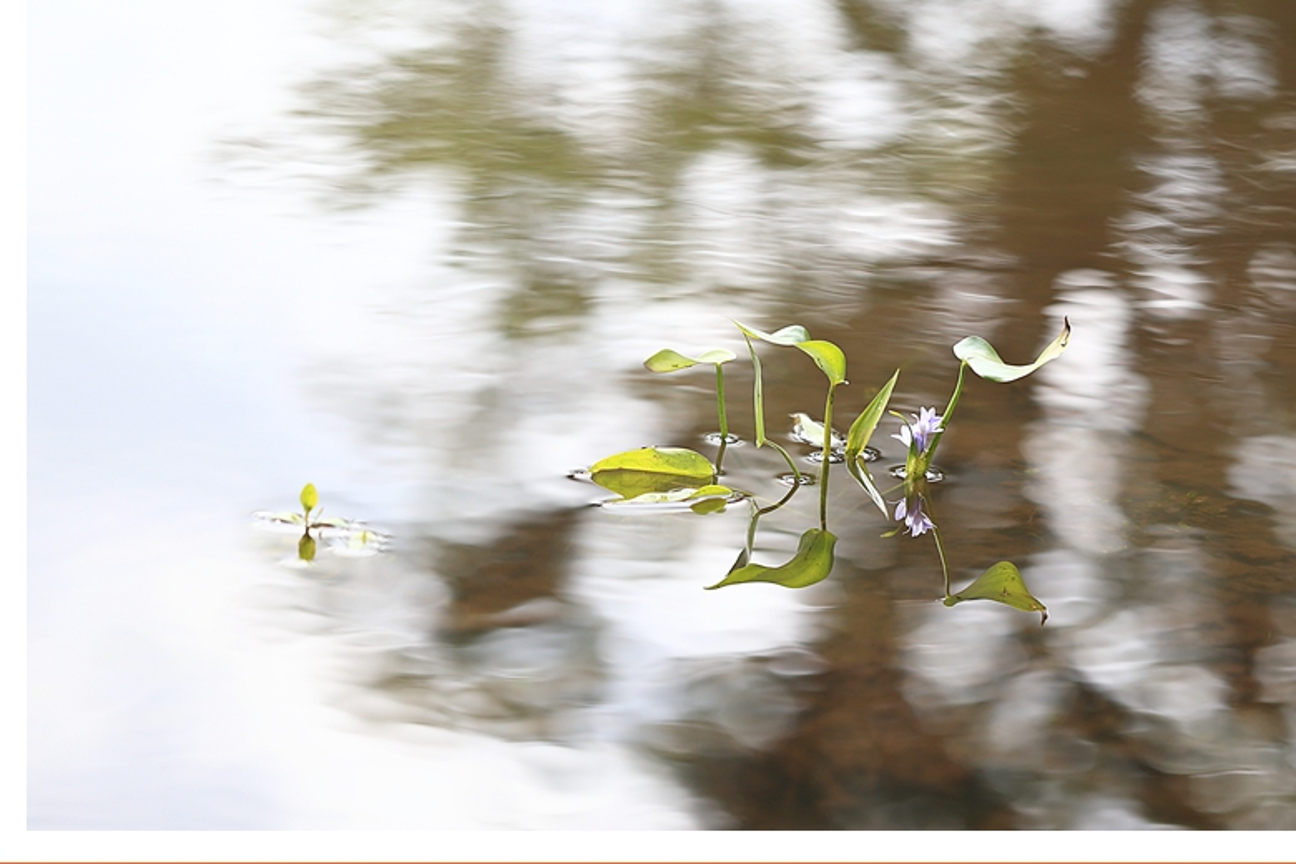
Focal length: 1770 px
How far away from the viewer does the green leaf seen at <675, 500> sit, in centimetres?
Approximately 126.5 cm.

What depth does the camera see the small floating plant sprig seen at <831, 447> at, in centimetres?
Approximately 134.3 cm.

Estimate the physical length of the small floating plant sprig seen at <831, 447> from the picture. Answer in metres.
Approximately 0.356 m.

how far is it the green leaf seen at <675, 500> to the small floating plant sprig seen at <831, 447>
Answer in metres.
Approximately 0.142 m.

